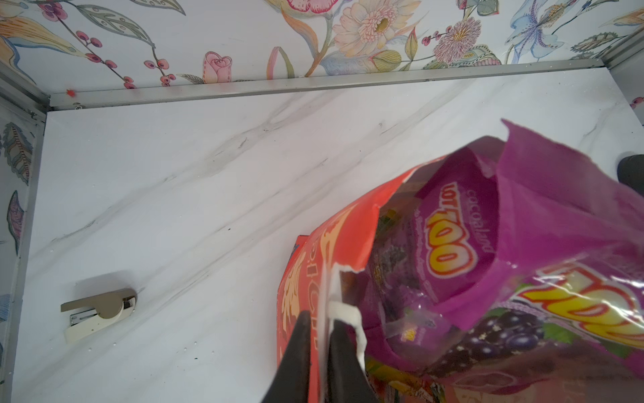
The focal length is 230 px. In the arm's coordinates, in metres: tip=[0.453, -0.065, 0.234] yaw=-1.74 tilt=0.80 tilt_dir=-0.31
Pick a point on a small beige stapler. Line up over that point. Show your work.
Small beige stapler: at (112, 305)
Spot straight below the gripper: (319, 324)
Gap right in the picture ≈ -0.206 m
Gap up in the picture ≈ -0.009 m (measured parallel to the ground, though from here the point appears above the landing spot)
Picture right, in the arm's axes = (cos(yaw), sin(yaw)) = (cos(-1.74), sin(-1.74)) = (-0.168, -0.986)
Picture up, in the arm's axes = (-sin(yaw), cos(yaw)) = (0.986, -0.168)
Move = gap right × picture right + gap up × picture up = -0.206 × (-0.168, -0.986) + (-0.009) × (0.986, -0.168) = (0.026, 0.205) m
Goal = tip + move = (0.453, -0.065) + (0.026, 0.205) = (0.479, 0.140) m
Length of the move = √(0.026² + 0.205²) = 0.207 m
Already lined up (within 0.02 m)? 0.207 ≥ 0.02, so no
